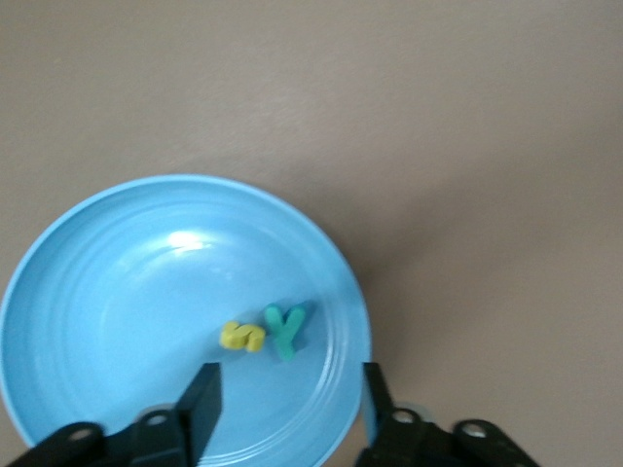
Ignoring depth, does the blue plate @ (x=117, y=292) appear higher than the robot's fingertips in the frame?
yes
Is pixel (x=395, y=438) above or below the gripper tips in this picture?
below
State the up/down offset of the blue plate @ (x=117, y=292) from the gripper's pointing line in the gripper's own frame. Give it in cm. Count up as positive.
2.7
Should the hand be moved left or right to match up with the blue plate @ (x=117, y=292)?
left
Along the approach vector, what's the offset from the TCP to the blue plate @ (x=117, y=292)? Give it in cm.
5.2
